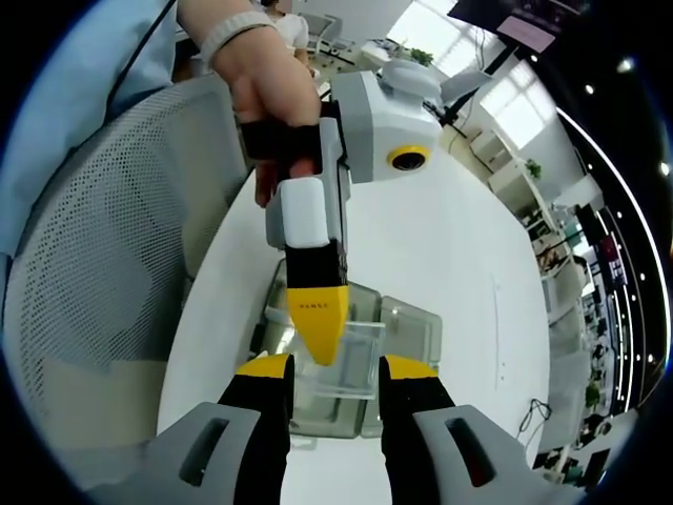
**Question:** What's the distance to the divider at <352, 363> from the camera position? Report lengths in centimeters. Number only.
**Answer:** 22.8

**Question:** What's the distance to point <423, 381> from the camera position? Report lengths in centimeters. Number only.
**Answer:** 7.4

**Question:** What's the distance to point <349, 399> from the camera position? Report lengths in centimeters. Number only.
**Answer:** 20.0

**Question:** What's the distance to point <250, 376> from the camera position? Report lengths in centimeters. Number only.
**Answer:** 7.7

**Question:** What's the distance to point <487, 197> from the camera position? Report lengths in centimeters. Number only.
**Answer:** 68.3

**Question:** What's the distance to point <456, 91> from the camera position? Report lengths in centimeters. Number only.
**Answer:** 53.7

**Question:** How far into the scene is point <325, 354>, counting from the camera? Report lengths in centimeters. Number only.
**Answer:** 11.3

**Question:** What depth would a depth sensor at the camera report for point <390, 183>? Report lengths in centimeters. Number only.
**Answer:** 41.0

